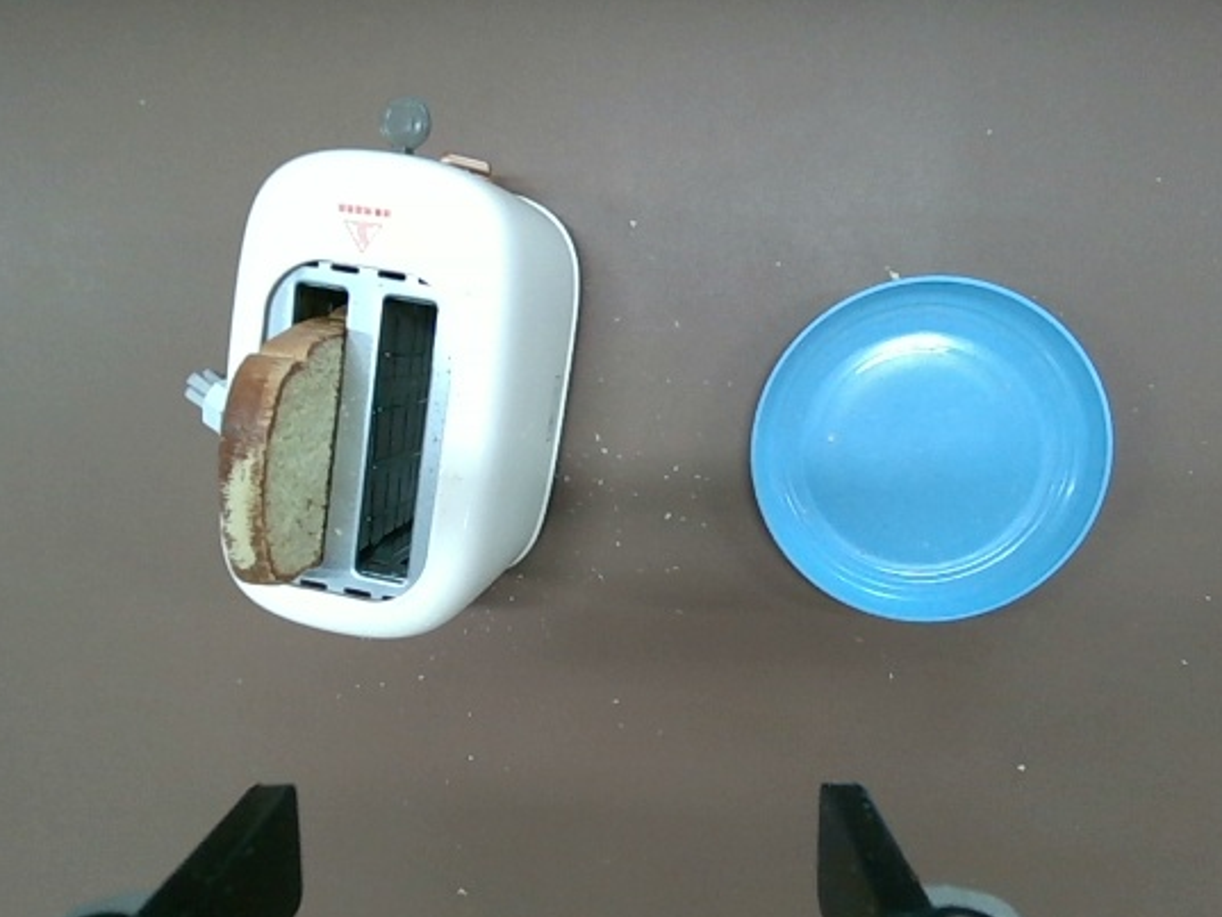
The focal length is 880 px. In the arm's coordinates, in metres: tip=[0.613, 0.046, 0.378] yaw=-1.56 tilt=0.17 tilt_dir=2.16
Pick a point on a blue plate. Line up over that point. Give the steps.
Blue plate: pixel (936, 442)
Spot straight below the gripper: (692, 456)
Gap right in the image ≈ 0.142 m
Gap up in the image ≈ 0.008 m
Image right, in the arm's axes = (cos(yaw), sin(yaw)) = (cos(-1.56), sin(-1.56)) = (0.011, -1.000)
Image up, in the arm's axes = (-sin(yaw), cos(yaw)) = (1.000, 0.011)
Move = gap right * image right + gap up * image up = 0.142 * (0.011, -1.000) + 0.008 * (1.000, 0.011) = (0.010, -0.142) m
Target = tip + move = (0.613, 0.046) + (0.010, -0.142) = (0.623, -0.096) m
Distance to move = sqrt(0.010^2 + (-0.142)^2) = 0.142 m
Lined up before moving (within 0.02 m)? 0.142 >= 0.02, so no
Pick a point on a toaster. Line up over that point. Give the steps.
Toaster: pixel (451, 271)
Spot straight below the gripper: (692, 456)
Gap right in the image ≈ -0.093 m
Gap up in the image ≈ 0.107 m
Image right, in the arm's axes = (cos(yaw), sin(yaw)) = (cos(-1.56), sin(-1.56)) = (0.011, -1.000)
Image up, in the arm's axes = (-sin(yaw), cos(yaw)) = (1.000, 0.011)
Move = gap right * image right + gap up * image up = -0.093 * (0.011, -1.000) + 0.107 * (1.000, 0.011) = (0.106, 0.094) m
Target = tip + move = (0.613, 0.046) + (0.106, 0.094) = (0.719, 0.140) m
Distance to move = sqrt(0.106^2 + 0.094^2) = 0.142 m
Lined up before moving (within 0.02 m)? 0.142 >= 0.02, so no
